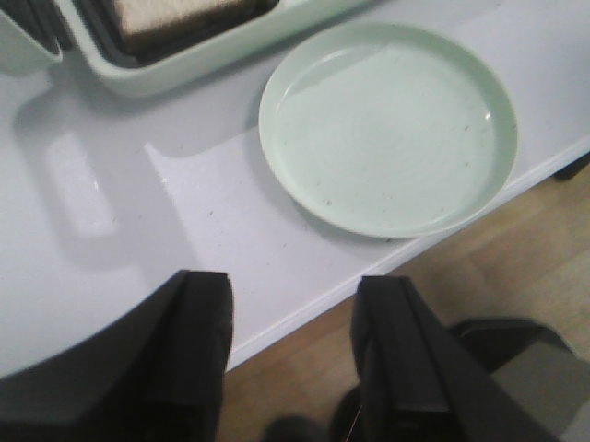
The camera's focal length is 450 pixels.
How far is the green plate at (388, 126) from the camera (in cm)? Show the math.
Actual size ≈ 18.3 cm
Edges: (260, 130), (516, 130)
Size in pixels = 516 − 260 = 256 px
Depth = focal length × actual size ÷ size in pixels = 450 × 18.3 ÷ 256 = 32.2 cm
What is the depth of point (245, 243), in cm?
31.8
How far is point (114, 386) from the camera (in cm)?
6.7
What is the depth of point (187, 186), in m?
0.33
